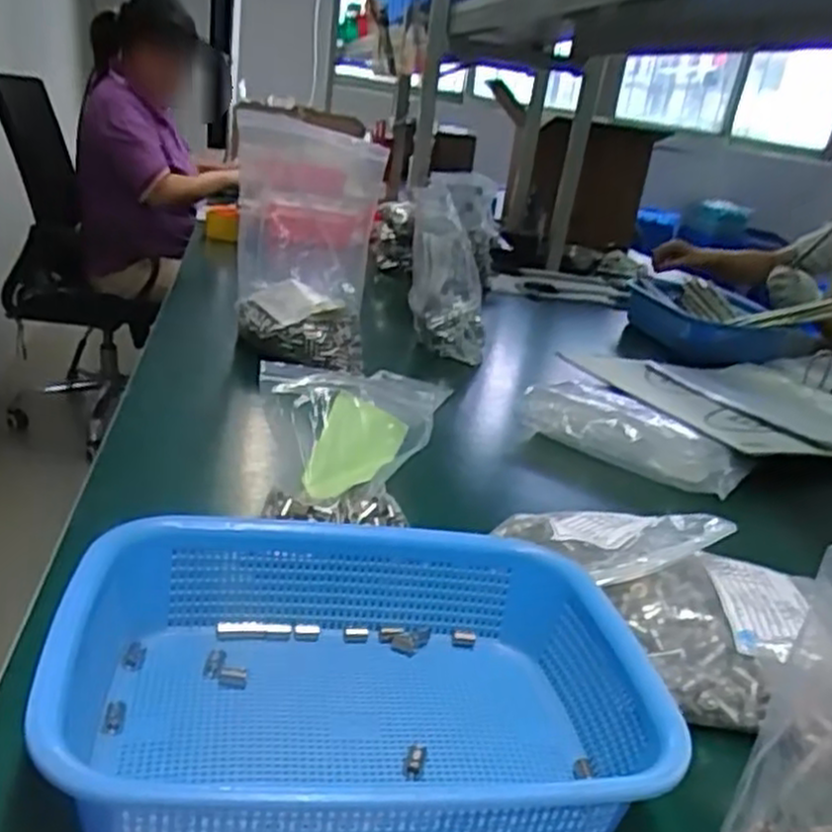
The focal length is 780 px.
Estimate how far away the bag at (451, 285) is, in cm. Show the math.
Edge pixels: (439, 181), (449, 359)
True span ≈ 24.8 cm
Apparent span = √((449 − 439)² + (359 − 181)²) = 178 px
Distance from the camera = focal length × true span / apparent span = 780 × 24.8 / 178 = 108.7 cm
